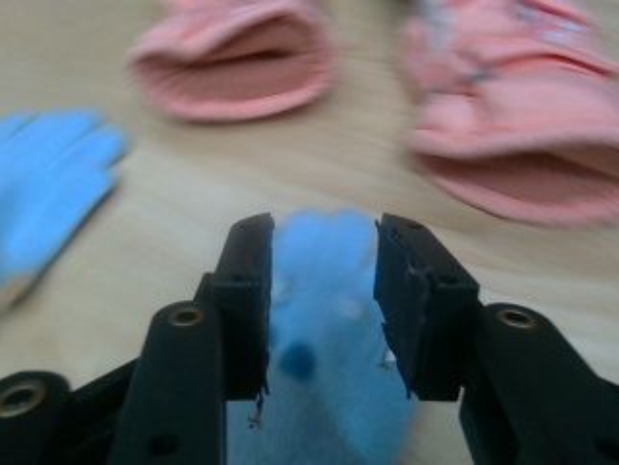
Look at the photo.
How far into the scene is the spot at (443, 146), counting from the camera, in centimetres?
approx. 17.1 cm

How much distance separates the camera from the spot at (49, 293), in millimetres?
approx. 168 mm

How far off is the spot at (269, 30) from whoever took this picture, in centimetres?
approx. 19.0 cm

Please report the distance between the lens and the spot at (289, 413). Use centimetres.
approx. 13.4 cm

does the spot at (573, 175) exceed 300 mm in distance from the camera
nope

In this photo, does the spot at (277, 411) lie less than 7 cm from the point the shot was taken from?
nope

